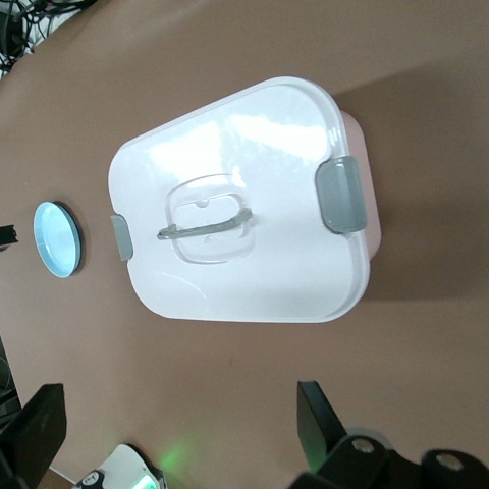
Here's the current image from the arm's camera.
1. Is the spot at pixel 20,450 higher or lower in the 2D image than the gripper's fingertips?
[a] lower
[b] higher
a
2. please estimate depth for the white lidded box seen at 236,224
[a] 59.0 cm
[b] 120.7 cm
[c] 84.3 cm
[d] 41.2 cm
d
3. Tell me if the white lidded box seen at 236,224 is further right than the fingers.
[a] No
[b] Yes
b
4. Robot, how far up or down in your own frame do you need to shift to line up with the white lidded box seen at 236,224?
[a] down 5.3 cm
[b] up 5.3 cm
b
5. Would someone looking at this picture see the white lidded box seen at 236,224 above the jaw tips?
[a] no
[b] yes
b
